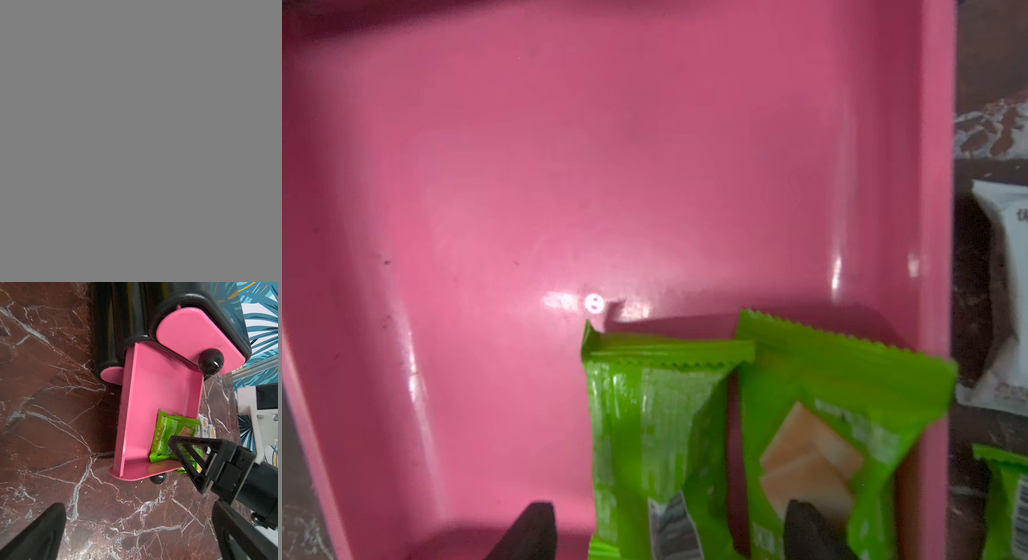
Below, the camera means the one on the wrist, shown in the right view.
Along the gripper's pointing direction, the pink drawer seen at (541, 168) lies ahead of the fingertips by 59 millimeters.
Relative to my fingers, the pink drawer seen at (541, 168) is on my left.
